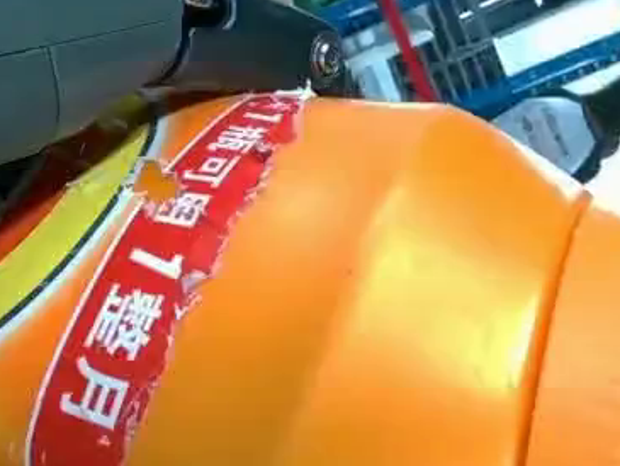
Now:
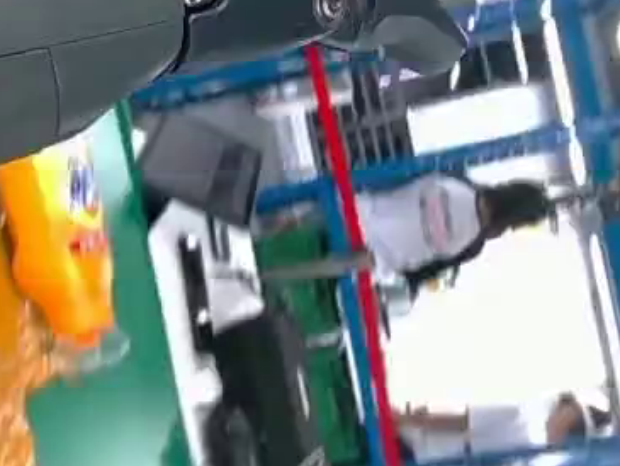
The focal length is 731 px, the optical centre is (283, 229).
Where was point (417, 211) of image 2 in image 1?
[522, 133]
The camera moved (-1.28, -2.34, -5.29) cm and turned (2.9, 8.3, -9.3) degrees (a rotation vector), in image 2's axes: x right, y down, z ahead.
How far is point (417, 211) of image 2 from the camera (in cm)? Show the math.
Match in image 1: (522, 133)
Lens distortion: small
With the camera's turn undone = (522, 133) rotated by (-2.9, -8.3, 9.3) degrees = (418, 203)
Shift in y = 203 - 211 = -8 px, too small to triangulate
Estimated depth ~ 271.9 cm
